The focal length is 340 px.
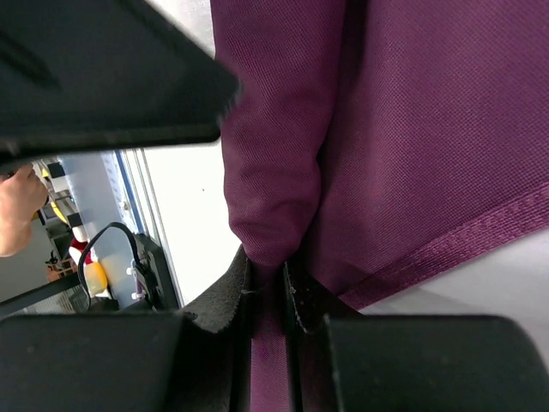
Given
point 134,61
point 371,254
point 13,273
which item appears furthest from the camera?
point 13,273

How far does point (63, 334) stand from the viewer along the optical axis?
3.4cm

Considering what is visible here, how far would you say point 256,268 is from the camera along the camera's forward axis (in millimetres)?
118

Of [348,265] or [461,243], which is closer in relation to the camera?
[461,243]

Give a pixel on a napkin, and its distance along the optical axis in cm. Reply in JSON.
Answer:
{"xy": [412, 129], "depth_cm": 8.6}

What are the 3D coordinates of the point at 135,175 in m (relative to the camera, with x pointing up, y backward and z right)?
(0.028, -0.300, -0.124)

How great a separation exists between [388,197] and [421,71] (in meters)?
0.04

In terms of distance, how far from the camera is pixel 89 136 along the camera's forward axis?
68 mm

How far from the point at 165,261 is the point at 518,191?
0.983 feet

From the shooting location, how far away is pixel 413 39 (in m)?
0.08

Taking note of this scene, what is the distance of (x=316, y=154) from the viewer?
0.379ft

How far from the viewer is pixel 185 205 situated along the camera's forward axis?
23.3cm

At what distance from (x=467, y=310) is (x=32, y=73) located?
0.12 m

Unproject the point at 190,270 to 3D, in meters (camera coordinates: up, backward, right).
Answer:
(-0.052, -0.274, -0.067)

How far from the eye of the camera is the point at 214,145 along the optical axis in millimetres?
172

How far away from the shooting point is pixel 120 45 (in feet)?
0.21

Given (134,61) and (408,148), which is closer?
(134,61)

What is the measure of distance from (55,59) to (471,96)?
85 mm
